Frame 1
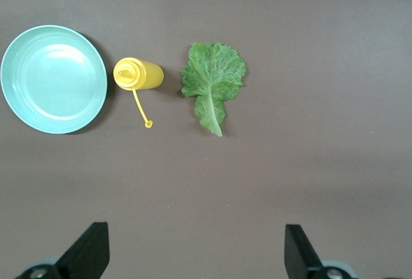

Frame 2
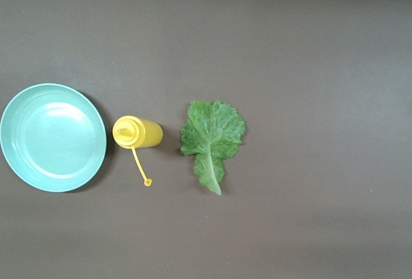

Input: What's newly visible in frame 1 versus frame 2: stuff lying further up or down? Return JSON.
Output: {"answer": "down"}
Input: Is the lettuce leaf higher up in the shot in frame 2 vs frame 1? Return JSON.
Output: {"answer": "no"}
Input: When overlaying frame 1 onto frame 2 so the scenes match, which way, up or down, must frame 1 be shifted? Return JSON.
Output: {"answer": "down"}
